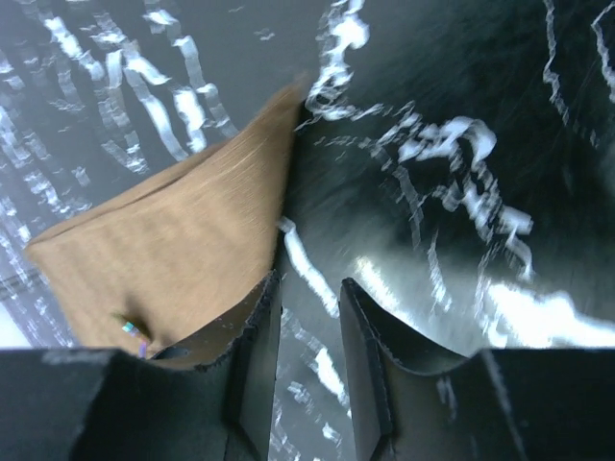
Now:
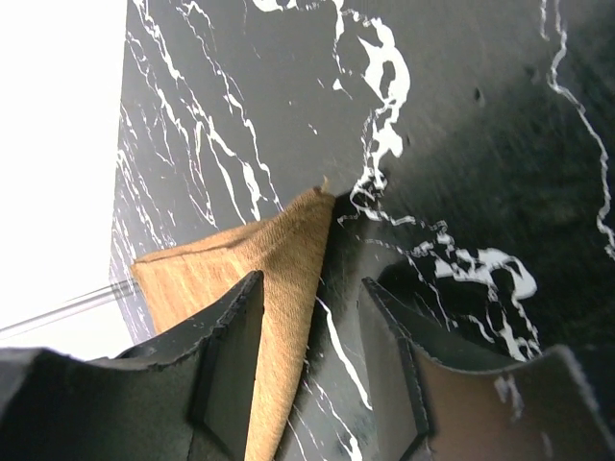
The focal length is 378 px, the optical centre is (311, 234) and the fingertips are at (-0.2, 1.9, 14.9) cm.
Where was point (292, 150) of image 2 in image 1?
[241, 62]
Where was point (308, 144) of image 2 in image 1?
[260, 53]
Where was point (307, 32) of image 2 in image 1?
out of view
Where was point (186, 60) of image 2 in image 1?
out of view
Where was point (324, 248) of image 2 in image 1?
[289, 160]
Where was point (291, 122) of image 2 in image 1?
[238, 31]
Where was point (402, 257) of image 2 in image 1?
[364, 152]
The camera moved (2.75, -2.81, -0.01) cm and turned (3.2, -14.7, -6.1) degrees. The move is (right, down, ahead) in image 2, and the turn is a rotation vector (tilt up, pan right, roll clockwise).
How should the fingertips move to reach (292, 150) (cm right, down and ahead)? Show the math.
Match in image 1: (241, 62)
Lens distortion: small
Corrected for the turn = (241, 62) rotated by (-3.2, 14.7, 6.1) degrees = (356, 87)
Disparity in x = 356 - 292 = 64 px
Pixels from centre = 356 - 311 = 45 px
Depth = (focal length × move right - pixels from centre × move ahead) / disparity = (378 × 2.75 - 45 × (-0.01)) / 64 = (1039.5 - (-0.45)) / 64 = 1039.95 / 64 = 16.2 cm
Right of the camera = (x - centre x) × depth / focal length = (292 - 311) × 16.2 / 378 = -0.8 cm
Down from the camera = (y - centre y) × depth / focal length = (150 - 234) × 16.2 / 378 = -3.6 cm
Offset = (right, down, depth) - fingertips = (-0.8, -3.6, 16.2) - (-0.2, 1.9, 14.9) = (-0.6, -5.5, 1.3) cm
Between the fingers? no
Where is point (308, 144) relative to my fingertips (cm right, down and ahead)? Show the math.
Match in image 1: (260, 53)
Lens distortion: small
Corrected for the turn = (260, 53) rotated by (-3.2, 14.7, 6.1) degrees = (376, 78)
Disparity in x = 376 - 308 = 68 px
Pixels from centre = 376 - 311 = 65 px
Depth = (focal length × move right - pixels from centre × move ahead) / disparity = (378 × 2.75 - 65 × (-0.01)) / 68 = (1039.5 - (-0.65)) / 68 = 1040.15 / 68 = 15.3 cm
Right of the camera = (x - centre x) × depth / focal length = (308 - 311) × 15.3 / 378 = -0.1 cm
Down from the camera = (y - centre y) × depth / focal length = (144 - 234) × 15.3 / 378 = -3.6 cm
Offset = (right, down, depth) - fingertips = (-0.1, -3.6, 15.3) - (-0.2, 1.9, 14.9) = (0.1, -5.5, 0.4) cm
Between the fingers? no
